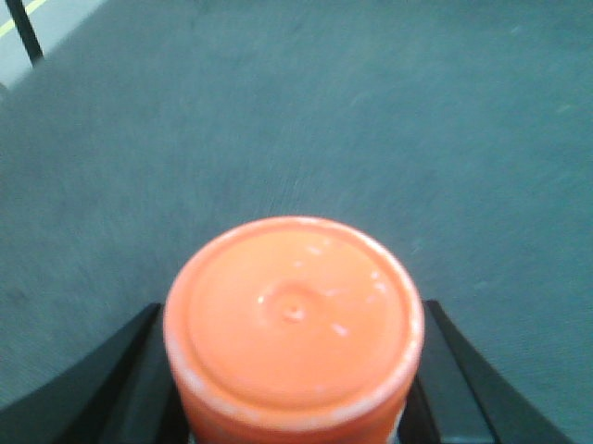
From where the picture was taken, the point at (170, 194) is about 11 inches away.
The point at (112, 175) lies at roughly 12 inches from the camera.
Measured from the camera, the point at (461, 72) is 15 inches away.
